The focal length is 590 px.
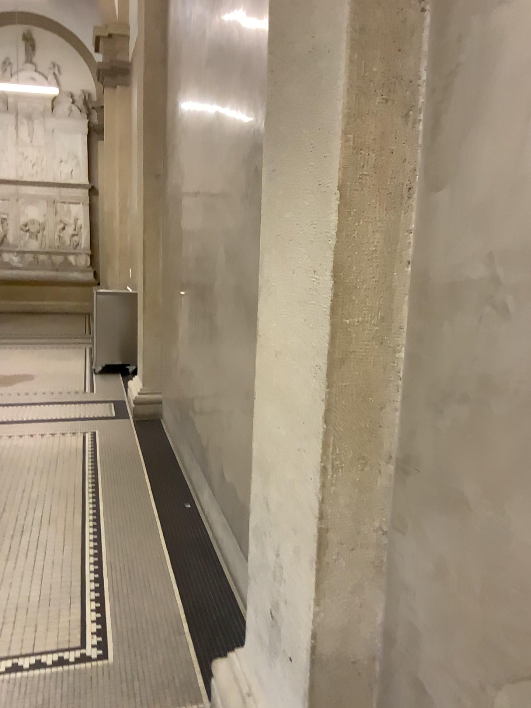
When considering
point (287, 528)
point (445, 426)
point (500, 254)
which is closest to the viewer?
point (500, 254)

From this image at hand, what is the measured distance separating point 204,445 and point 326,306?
2.35m

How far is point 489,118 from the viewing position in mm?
977

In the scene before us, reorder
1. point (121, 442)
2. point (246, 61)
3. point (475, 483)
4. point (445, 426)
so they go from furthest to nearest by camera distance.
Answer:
point (121, 442) > point (246, 61) > point (445, 426) > point (475, 483)

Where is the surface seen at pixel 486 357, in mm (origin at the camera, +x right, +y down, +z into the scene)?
(372, 8, 996)

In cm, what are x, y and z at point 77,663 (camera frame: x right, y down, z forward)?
(-69, 114, 216)

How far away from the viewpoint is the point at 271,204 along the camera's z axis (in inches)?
60.6

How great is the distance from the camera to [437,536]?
1.14 meters

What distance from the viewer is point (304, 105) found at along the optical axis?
1.32 meters

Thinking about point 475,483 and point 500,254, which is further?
point 475,483

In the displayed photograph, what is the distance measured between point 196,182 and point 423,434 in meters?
2.82

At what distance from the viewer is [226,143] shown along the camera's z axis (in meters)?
2.78

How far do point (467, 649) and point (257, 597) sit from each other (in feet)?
2.55

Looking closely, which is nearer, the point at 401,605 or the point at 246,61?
the point at 401,605

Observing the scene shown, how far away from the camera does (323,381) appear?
1.24m

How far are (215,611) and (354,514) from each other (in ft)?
4.80

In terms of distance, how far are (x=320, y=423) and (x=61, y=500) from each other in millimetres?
2752

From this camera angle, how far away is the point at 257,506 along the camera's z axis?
5.56 ft

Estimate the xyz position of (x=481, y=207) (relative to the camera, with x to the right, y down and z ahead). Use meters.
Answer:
(0.36, -0.25, 1.00)

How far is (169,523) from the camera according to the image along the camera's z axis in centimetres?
331

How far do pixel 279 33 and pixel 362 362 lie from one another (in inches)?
35.2

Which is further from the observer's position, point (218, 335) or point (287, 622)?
point (218, 335)

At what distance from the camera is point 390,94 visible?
1162 mm
